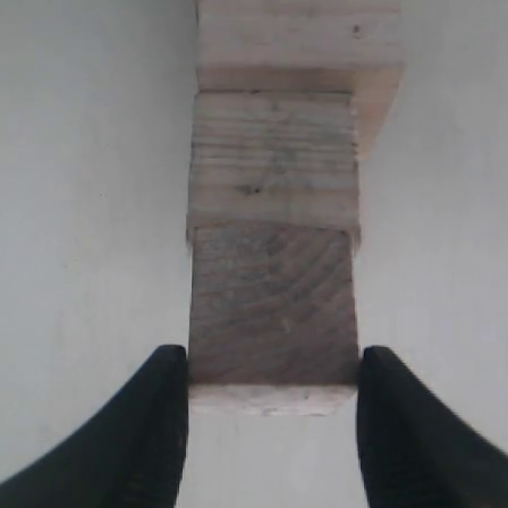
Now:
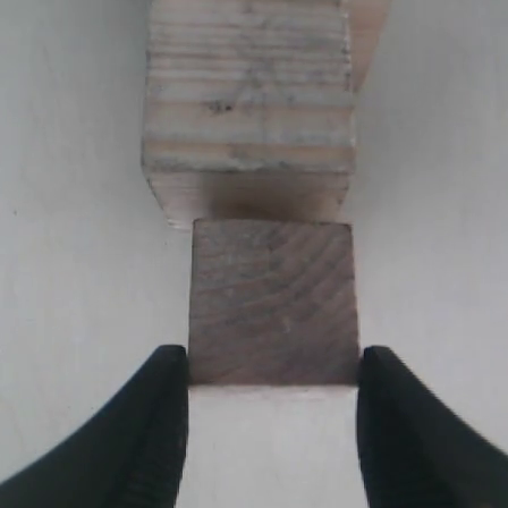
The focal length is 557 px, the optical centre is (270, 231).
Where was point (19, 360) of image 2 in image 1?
[66, 389]
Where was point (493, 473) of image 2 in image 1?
on the gripper
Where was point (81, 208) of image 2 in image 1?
[119, 257]
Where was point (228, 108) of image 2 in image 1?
[257, 191]
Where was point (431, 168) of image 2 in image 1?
[420, 226]
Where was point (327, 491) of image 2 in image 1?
[330, 507]
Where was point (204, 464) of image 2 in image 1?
[224, 482]
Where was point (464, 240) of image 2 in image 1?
[448, 289]
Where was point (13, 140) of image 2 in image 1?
[61, 197]
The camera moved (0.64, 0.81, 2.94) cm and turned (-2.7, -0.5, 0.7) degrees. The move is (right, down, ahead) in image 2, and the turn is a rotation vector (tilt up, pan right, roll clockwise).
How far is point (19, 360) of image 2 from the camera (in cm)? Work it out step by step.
Same point in image 1: (66, 389)
Lens distortion: small
Corrected for the turn = (66, 389) rotated by (2.7, 0.5, -0.7) degrees = (76, 363)
Shift in x = 76 - 19 = 57 px
Pixels from centre = 76 - 270 = -194 px
Depth = (focal length · move right - pixels from centre · move ahead) / shift = (557 · 0.64 - (-194) · 2.94) / 57 = (356.48 - (-570.36)) / 57 = 926.84 / 57 = 16.3 cm
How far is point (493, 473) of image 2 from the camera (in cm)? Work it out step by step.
Same point in image 1: it moves with the camera, so can't triangulate
Depth by eye ≈ 7.3 cm
